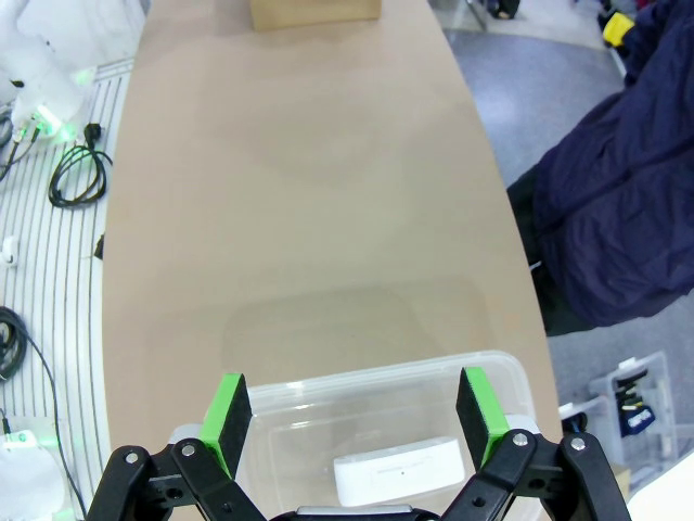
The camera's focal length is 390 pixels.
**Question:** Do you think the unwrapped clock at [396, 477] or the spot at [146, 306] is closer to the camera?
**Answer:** Pretty sure it's the unwrapped clock at [396, 477].

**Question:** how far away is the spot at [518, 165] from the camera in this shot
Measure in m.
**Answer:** Close to 1.670 metres.

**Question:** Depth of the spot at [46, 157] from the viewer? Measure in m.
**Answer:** It's 0.694 metres away.

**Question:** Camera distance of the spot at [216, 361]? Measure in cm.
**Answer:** The spot at [216, 361] sits about 46.2 centimetres away.

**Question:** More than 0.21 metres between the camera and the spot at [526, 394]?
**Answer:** yes

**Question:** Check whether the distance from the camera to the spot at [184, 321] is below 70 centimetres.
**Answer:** yes

